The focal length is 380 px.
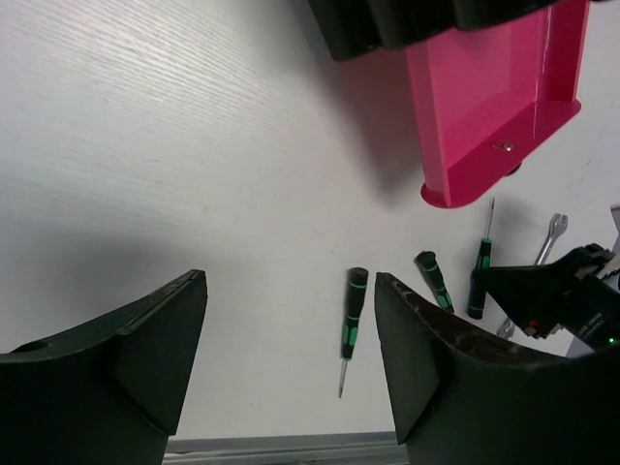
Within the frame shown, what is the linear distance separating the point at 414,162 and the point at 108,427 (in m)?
0.35

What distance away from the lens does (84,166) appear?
24.5 cm

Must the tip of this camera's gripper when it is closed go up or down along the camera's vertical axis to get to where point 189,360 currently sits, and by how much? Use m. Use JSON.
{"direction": "down", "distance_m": 0.026}

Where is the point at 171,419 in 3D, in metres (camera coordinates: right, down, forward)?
(-0.039, 0.054, 0.112)

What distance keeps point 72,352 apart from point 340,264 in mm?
302

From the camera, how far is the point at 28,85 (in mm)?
221

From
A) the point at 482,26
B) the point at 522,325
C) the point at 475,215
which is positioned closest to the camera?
the point at 482,26

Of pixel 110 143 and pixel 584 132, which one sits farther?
pixel 584 132

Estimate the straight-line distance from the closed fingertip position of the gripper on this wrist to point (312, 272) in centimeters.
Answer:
20.0

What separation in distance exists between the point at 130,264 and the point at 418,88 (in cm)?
23.2

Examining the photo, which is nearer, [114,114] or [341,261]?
[114,114]

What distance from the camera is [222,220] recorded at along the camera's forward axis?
0.30 meters

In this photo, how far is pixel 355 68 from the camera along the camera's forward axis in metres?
0.31

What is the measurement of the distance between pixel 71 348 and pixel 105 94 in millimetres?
216

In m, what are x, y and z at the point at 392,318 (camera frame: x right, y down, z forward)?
(0.028, 0.026, 0.118)

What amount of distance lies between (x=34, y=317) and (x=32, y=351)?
0.23 meters

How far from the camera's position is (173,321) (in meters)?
0.11

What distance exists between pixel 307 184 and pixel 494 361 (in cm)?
26.8

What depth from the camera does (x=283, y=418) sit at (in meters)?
0.38

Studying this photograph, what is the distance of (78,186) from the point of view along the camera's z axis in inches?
9.68

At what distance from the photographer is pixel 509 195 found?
1.470ft

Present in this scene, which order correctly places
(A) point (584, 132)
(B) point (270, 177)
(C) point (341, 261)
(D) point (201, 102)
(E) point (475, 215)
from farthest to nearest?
(A) point (584, 132), (E) point (475, 215), (C) point (341, 261), (B) point (270, 177), (D) point (201, 102)

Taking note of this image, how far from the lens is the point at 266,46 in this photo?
0.908 feet

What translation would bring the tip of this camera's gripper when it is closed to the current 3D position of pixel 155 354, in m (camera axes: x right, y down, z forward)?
(-0.033, 0.014, -0.050)

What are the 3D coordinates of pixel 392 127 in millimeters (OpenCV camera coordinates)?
(82, -99, 346)

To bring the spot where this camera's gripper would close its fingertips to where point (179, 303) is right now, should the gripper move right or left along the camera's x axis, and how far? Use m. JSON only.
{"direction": "left", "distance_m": 0.033}
